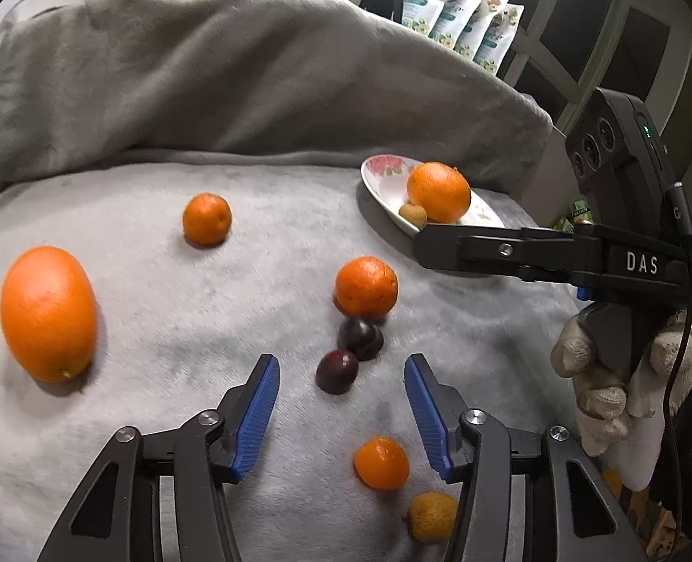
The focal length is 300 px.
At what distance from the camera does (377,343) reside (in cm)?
16.6

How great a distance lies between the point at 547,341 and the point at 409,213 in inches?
7.29

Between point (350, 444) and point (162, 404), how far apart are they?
0.096 meters

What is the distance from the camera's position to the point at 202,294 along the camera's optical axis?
0.167 m

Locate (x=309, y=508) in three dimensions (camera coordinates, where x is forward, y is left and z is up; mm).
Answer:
(103, 16, -103)

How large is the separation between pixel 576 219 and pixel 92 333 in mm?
967

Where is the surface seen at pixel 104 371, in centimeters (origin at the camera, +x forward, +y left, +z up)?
(11.2, 12.8, -4.8)

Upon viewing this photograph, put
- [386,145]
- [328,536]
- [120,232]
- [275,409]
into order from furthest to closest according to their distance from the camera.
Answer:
1. [386,145]
2. [120,232]
3. [275,409]
4. [328,536]

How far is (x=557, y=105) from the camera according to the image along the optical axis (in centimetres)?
125.9

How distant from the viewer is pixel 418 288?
0.230 metres

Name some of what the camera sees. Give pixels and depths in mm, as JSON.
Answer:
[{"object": "mid-size orange", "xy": [366, 286], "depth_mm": 171}, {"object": "small peeled-looking mandarin", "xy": [381, 463], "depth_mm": 114}, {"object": "tan longan", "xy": [432, 516], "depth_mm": 98}]

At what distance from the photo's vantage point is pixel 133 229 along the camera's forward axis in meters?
0.179

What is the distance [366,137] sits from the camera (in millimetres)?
333

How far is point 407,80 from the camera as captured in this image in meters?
0.280

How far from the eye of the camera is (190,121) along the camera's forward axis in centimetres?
23.7

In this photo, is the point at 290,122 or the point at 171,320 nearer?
the point at 171,320

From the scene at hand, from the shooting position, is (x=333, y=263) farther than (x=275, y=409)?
Yes

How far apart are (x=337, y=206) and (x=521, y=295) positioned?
21.1cm
